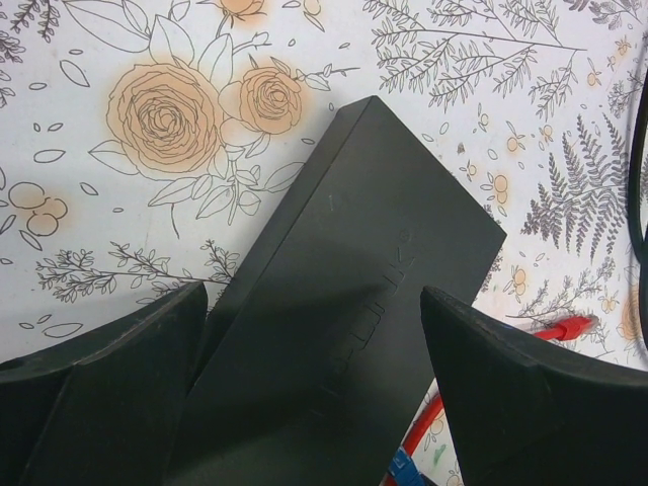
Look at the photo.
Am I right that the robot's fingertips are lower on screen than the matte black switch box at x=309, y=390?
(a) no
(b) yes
(a)

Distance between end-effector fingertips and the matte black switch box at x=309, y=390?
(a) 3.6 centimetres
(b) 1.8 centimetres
(a)

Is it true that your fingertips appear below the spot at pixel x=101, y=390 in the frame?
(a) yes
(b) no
(b)

